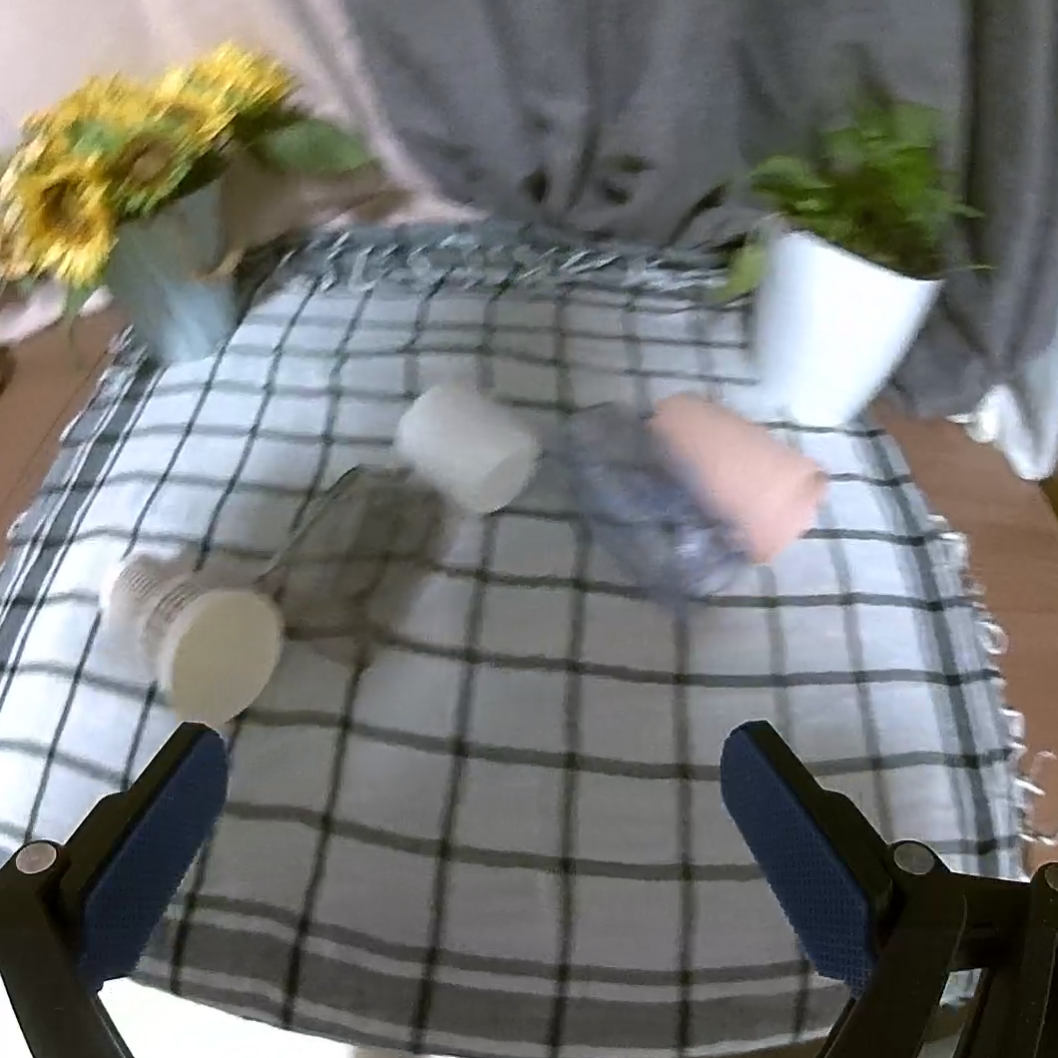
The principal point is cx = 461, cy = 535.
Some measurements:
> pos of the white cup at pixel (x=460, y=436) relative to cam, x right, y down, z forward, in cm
(-0.6, -6.6, 34.7)
